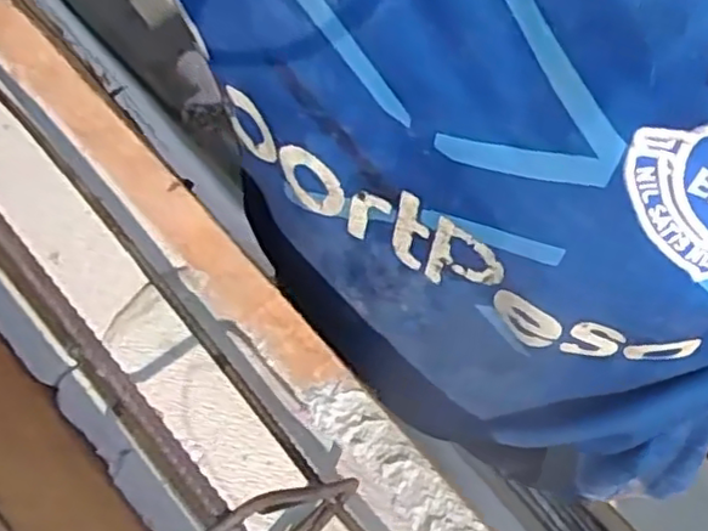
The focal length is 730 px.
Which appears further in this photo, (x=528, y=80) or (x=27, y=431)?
(x=27, y=431)

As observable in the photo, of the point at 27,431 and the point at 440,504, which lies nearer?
the point at 440,504

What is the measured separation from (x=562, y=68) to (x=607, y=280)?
0.072 meters

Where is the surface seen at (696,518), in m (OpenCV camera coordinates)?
(0.629, 0.465, 1.208)

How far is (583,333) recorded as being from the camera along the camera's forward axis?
26.4 cm

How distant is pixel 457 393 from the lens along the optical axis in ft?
1.149

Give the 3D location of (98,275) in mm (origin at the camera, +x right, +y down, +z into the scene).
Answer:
(-120, 8, 407)

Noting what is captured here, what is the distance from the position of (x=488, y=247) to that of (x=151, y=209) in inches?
4.34

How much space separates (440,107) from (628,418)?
0.197 meters

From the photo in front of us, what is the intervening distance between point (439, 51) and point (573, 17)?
0.048m

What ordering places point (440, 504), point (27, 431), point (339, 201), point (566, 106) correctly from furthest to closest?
point (27, 431) > point (339, 201) > point (440, 504) > point (566, 106)

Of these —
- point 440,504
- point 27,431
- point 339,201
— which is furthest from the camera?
point 27,431

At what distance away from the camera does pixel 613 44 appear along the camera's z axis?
0.539ft

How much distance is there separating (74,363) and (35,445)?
57 mm

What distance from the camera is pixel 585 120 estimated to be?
0.183m

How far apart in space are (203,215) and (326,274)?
89mm

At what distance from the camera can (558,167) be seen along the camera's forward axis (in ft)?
0.650

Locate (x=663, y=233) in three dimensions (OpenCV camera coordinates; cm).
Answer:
(8.7, -0.9, 19.3)

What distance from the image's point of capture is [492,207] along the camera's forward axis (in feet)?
0.765

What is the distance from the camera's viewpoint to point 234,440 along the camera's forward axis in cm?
36.1

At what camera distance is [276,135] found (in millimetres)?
292

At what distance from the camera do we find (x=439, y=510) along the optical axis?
20.9 centimetres

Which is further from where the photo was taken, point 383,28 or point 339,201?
point 339,201
